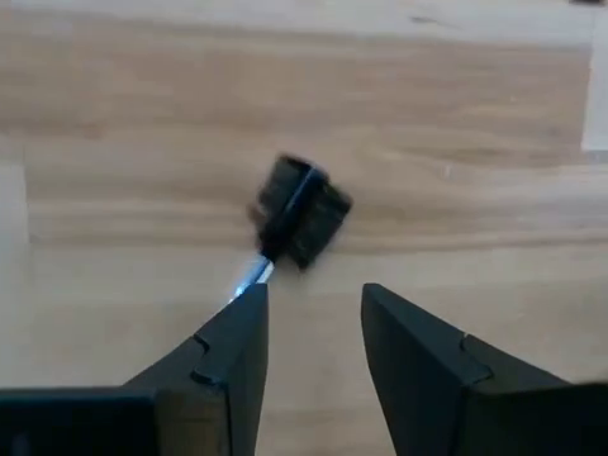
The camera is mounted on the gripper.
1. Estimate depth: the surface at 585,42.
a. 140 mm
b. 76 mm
a.
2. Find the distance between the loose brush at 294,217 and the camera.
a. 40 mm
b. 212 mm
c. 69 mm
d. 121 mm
d.
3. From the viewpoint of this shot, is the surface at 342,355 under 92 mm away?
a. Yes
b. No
b.
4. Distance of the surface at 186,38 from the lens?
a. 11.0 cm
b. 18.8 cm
a.
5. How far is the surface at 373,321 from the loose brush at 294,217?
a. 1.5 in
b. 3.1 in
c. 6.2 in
a.
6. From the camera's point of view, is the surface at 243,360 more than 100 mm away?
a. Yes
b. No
b.
